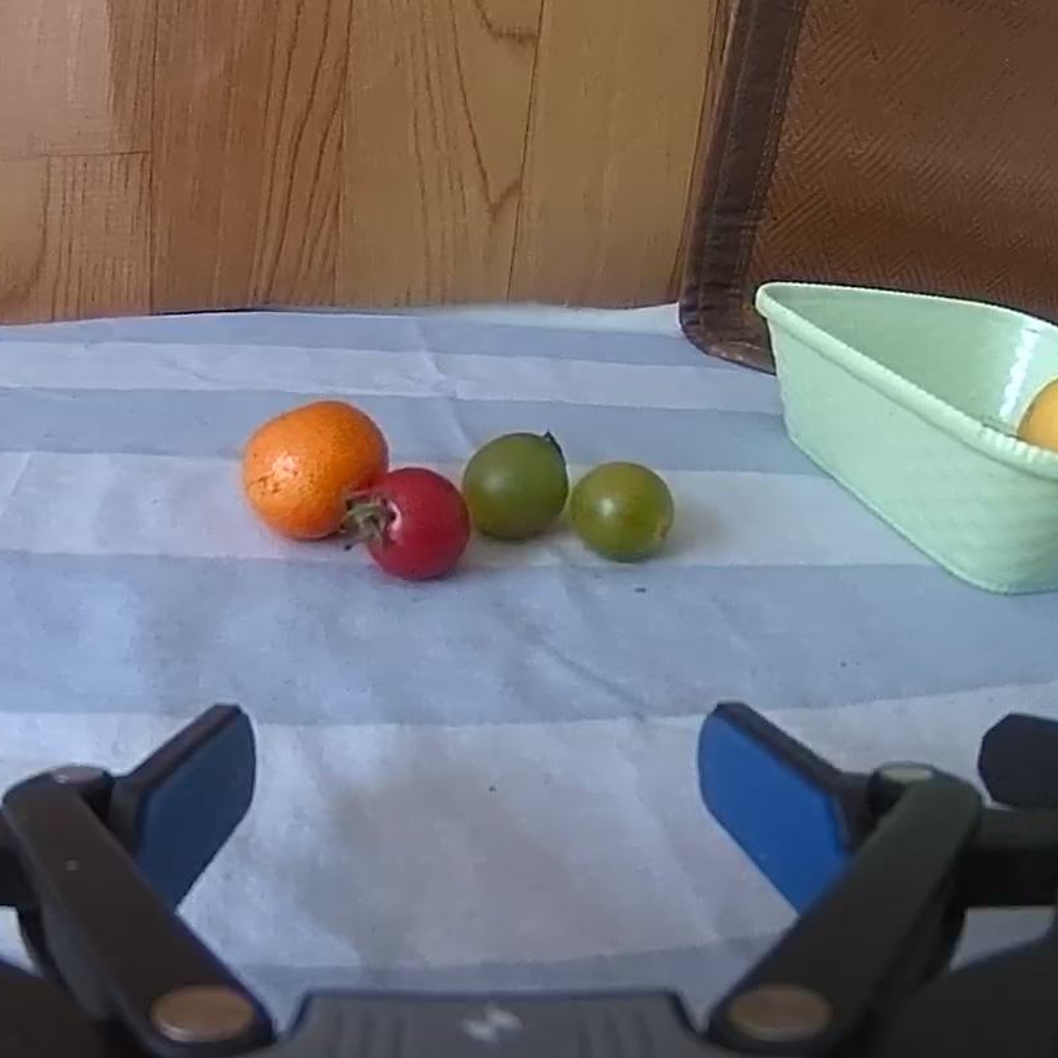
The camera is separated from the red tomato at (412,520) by 0.239 m.
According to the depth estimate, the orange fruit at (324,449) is 0.244 m from the camera.
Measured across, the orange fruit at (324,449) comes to 0.038 m.
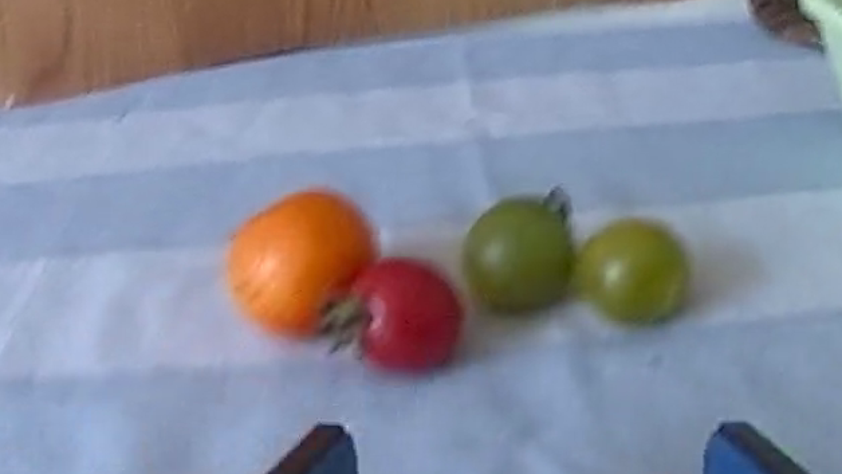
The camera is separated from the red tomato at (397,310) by 0.229 m.
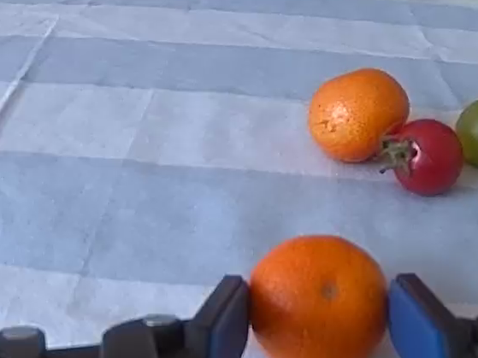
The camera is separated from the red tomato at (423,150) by 0.227 m.
